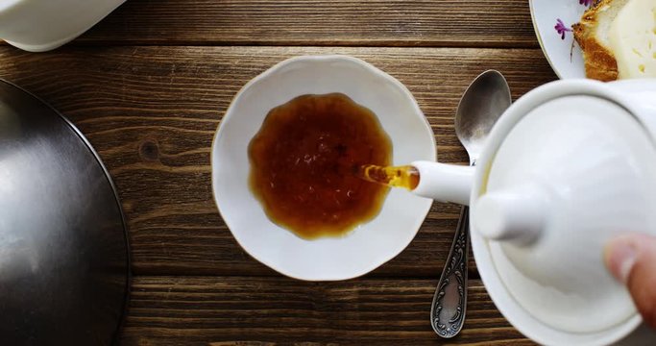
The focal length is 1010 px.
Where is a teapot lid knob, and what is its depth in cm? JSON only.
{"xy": [512, 214], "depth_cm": 36.9}
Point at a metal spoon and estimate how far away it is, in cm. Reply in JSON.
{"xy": [473, 141], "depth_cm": 53.3}
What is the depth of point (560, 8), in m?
0.54
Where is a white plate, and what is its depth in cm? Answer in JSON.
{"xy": [365, 234], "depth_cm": 52.3}
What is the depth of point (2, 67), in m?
0.55
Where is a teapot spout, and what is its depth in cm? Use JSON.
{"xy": [444, 182], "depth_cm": 43.4}
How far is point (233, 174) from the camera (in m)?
0.52
